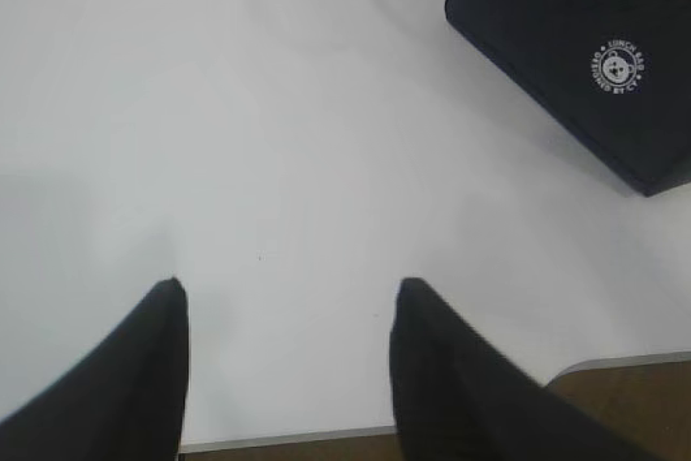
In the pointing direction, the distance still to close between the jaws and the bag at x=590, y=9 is 294 millimetres.
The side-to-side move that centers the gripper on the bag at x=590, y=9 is 183 millimetres to the right.
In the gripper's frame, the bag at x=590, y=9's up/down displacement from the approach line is 19 millimetres up.
